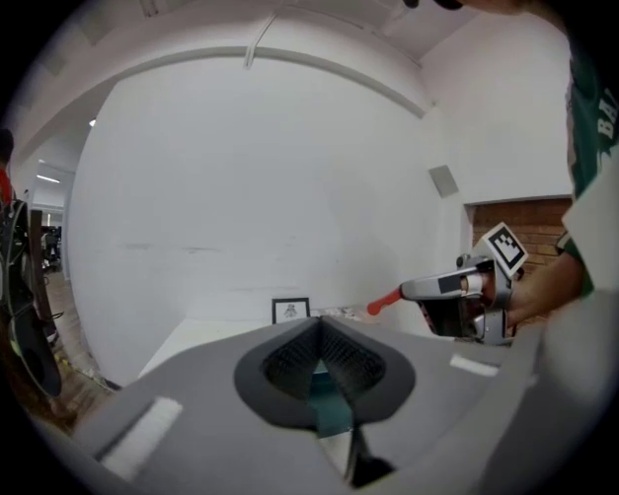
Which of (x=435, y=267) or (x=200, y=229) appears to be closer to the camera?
(x=200, y=229)

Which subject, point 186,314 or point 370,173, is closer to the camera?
point 186,314

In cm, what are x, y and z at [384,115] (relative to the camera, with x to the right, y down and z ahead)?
(45.6, -81.2, 67.3)

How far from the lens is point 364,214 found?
66.6cm

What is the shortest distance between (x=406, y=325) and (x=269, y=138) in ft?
4.148

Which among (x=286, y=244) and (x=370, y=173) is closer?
(x=286, y=244)

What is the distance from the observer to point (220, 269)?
1.693 feet

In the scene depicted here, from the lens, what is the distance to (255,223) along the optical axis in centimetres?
54.3

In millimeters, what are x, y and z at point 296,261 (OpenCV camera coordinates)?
(-52, 58, 595)

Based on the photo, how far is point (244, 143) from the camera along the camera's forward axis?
19.79 inches

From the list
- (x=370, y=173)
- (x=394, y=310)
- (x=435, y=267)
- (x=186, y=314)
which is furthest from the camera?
(x=435, y=267)

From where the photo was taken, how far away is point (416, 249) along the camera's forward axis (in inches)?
30.52

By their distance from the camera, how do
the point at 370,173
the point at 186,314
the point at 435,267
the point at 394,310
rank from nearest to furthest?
1. the point at 186,314
2. the point at 370,173
3. the point at 394,310
4. the point at 435,267

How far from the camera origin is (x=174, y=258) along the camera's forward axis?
461 millimetres

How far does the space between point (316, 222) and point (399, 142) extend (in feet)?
2.473

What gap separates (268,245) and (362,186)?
508 mm

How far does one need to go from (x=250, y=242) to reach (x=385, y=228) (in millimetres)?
636

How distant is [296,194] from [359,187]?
12.06 inches

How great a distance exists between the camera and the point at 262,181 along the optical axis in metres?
0.537

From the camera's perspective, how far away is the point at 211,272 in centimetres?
50.7

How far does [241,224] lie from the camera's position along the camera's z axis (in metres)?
0.529

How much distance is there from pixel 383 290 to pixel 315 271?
40.0 centimetres

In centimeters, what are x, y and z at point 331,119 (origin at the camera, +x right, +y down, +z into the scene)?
(10.3, -62.5, 59.0)
